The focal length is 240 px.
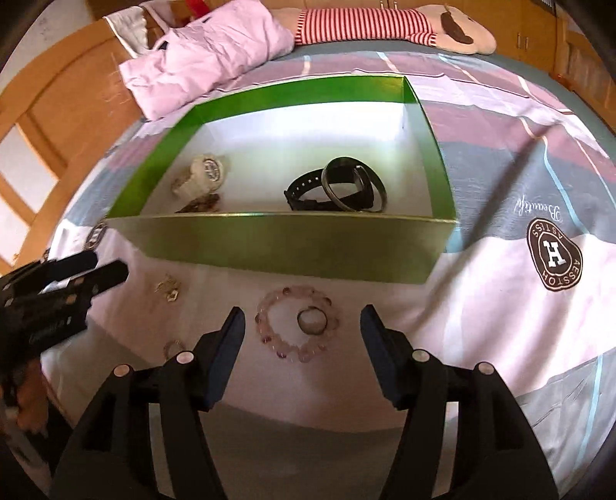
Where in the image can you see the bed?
(500,327)

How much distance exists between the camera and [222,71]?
1.599 feet

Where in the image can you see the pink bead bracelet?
[296, 325]

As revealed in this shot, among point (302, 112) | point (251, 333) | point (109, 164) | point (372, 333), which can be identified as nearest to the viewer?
point (372, 333)

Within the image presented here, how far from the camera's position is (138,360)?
0.16m

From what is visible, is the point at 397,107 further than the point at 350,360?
Yes

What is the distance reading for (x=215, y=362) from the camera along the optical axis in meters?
0.07

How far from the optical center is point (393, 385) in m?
0.07

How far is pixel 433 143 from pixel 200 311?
0.699 ft

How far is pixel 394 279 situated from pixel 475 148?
211mm

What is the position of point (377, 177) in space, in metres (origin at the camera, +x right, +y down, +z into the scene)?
(0.065, -0.065, 0.197)

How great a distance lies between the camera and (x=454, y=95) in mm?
285

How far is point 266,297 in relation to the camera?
17.4 centimetres

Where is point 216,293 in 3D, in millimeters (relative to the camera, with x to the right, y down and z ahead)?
(-72, 35, 184)

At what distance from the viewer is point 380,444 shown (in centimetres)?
10.4

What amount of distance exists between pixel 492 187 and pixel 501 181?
0.068ft

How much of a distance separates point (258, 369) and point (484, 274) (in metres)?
0.18

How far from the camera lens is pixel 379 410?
0.383ft

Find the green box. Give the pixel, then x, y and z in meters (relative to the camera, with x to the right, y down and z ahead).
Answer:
(292, 246), at (-0.007, -0.003, 0.140)

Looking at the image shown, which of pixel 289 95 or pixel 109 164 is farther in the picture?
pixel 109 164
